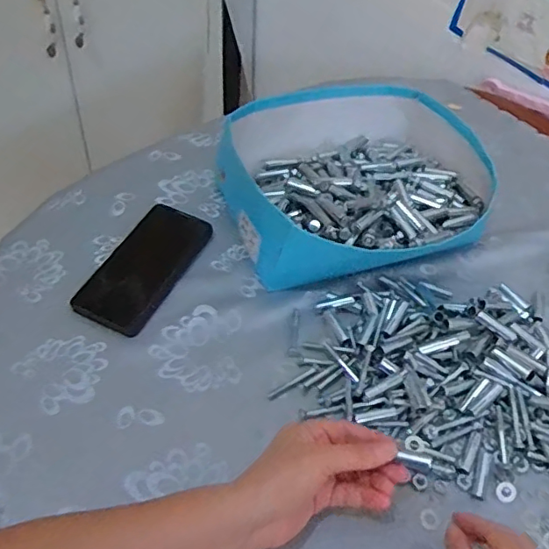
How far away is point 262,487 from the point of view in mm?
371

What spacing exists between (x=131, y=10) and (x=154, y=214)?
2.580 feet

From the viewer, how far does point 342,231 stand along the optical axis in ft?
1.833

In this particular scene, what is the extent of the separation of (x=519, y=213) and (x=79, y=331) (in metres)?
0.555

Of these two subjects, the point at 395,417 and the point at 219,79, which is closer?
the point at 395,417

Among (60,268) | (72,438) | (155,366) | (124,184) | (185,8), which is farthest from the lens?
(185,8)

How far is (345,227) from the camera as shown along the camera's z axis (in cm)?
55.9

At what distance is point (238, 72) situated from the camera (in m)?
1.362

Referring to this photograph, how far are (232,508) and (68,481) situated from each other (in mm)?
158

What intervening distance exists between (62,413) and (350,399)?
0.254 metres

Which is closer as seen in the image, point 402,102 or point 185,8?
point 402,102

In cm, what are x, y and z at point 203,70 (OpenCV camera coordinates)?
(-17.6, -50.2, 135.0)

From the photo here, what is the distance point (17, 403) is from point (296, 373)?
25.1 cm

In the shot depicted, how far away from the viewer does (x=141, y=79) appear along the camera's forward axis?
130.4 centimetres

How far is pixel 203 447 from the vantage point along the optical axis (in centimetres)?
47.1

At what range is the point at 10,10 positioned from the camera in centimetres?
105.9

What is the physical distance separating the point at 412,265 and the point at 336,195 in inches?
4.90

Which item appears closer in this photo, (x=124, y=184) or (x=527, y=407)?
(x=527, y=407)

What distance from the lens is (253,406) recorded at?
1.639 ft

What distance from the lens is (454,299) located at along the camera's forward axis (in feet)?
1.981

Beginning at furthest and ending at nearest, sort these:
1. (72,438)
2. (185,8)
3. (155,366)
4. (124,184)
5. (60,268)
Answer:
(185,8) > (124,184) > (60,268) > (155,366) > (72,438)

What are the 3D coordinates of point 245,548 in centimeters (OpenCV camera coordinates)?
(-2.0, 18.3, 36.5)

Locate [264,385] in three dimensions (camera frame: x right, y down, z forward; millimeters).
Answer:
(-9, 104, 513)
